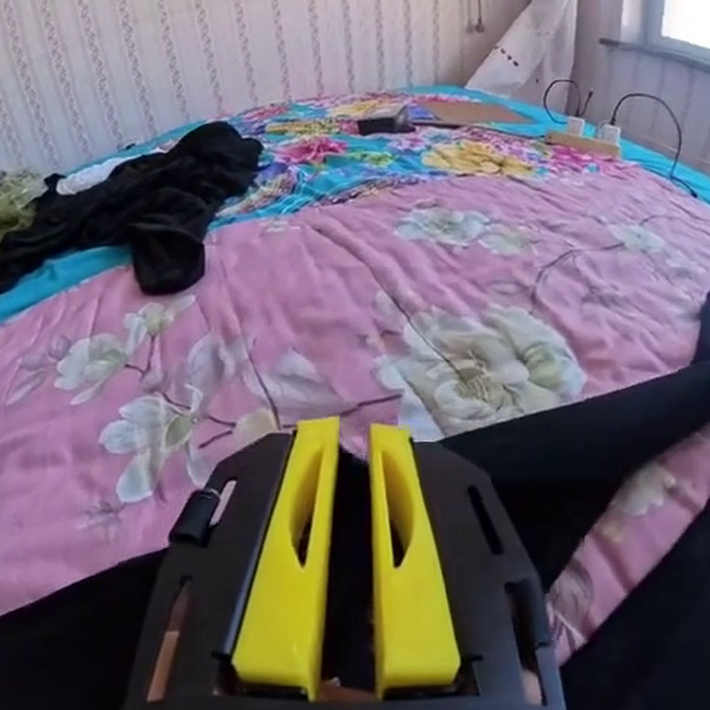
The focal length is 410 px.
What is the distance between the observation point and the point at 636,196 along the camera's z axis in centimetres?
64.1

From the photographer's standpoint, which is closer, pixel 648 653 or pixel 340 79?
pixel 648 653

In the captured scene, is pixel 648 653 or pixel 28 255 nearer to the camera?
pixel 648 653

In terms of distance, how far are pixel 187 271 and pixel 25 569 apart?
1.158ft

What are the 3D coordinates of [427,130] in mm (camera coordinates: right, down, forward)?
(180, -572, 960)

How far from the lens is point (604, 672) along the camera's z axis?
15.2 centimetres

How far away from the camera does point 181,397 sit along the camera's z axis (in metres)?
0.33

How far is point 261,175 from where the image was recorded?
767 millimetres

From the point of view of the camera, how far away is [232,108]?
146.7cm

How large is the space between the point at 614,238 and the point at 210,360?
1.757ft

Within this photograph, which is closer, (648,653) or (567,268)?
(648,653)

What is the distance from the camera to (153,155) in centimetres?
96.3

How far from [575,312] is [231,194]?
23.38 inches

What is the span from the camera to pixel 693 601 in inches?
6.60

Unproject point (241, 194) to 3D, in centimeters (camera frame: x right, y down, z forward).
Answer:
(-20.1, -29.1, 70.0)

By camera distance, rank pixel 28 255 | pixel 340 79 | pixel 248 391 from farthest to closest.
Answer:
1. pixel 340 79
2. pixel 28 255
3. pixel 248 391

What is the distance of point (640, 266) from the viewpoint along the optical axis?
0.45 m

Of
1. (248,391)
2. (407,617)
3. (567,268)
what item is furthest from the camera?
(567,268)

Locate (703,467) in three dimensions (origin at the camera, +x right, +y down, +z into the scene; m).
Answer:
(0.263, 0.073, 0.234)

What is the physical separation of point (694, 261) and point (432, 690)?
0.66m

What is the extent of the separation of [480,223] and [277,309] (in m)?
0.29

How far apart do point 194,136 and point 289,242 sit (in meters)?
0.38

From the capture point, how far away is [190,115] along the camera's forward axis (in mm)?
1422
